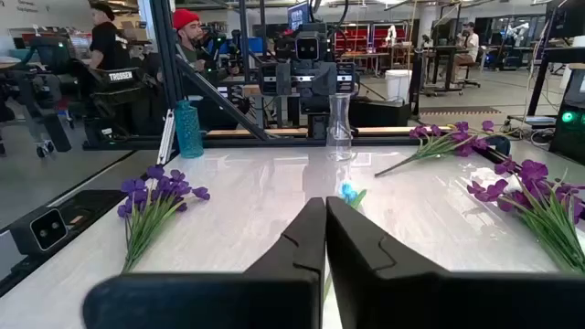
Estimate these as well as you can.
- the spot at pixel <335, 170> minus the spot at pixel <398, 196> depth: 12 cm
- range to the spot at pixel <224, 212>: 48 cm
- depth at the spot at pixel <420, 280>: 4 cm
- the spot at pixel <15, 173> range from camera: 300 cm
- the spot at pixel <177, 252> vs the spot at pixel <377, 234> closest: the spot at pixel <377, 234>
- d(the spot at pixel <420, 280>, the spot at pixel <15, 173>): 411 cm
